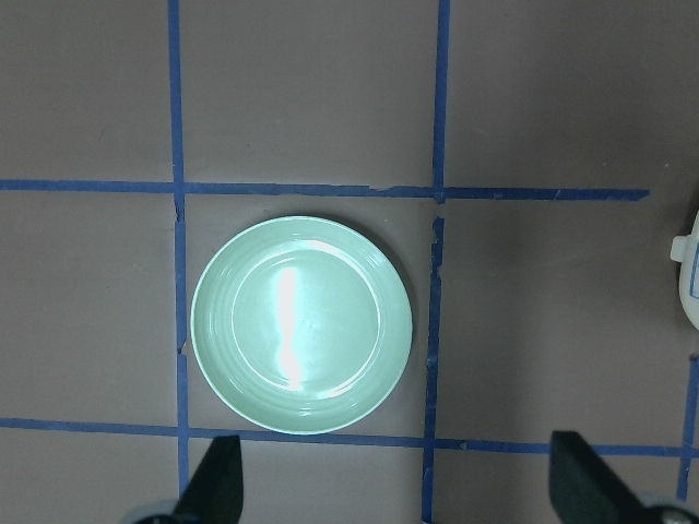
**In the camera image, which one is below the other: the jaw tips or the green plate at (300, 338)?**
The jaw tips appear below the green plate at (300, 338) in the camera image.

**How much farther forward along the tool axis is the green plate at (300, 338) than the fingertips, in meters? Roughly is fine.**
Something like 0.32 m.

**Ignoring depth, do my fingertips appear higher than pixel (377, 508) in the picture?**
Yes.

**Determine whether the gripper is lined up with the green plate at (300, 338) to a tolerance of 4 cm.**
No

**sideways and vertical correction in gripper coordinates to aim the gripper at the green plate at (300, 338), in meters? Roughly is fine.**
Move 0.06 m left and 0.05 m down.

